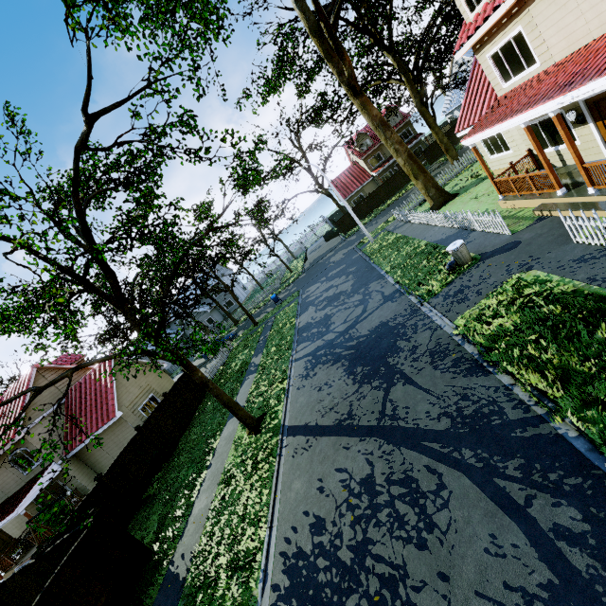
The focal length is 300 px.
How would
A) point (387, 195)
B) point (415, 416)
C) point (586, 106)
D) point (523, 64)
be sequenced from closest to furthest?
point (415, 416) → point (586, 106) → point (523, 64) → point (387, 195)

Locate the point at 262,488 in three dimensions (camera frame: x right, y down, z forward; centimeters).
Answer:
(-123, 566, 926)

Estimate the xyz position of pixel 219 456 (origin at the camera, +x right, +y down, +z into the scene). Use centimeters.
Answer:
(-357, 655, 1291)

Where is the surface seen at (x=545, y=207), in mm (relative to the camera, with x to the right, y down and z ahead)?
(8473, -3320, 10570)

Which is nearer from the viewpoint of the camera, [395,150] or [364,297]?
[364,297]

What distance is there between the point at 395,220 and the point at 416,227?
7.10 meters

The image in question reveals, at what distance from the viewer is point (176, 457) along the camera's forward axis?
1587 centimetres

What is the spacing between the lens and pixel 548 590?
3.85 metres

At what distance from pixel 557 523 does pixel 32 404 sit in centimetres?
2802

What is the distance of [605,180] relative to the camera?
8.46 m

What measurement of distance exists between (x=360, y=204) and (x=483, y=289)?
110 ft

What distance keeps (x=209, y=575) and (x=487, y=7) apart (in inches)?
748

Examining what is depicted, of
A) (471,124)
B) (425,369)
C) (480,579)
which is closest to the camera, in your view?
(480,579)

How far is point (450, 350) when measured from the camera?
28.5 feet

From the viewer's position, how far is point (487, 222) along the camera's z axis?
484 inches

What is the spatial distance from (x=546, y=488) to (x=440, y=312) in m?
6.46

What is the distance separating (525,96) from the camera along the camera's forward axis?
31.8 ft

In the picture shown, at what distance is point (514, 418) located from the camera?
5887 mm

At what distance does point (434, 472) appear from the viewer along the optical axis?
20.0ft

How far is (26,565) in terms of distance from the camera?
1023 centimetres

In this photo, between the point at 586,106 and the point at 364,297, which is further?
the point at 364,297

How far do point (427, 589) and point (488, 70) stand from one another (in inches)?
639

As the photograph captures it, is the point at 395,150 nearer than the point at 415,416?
No
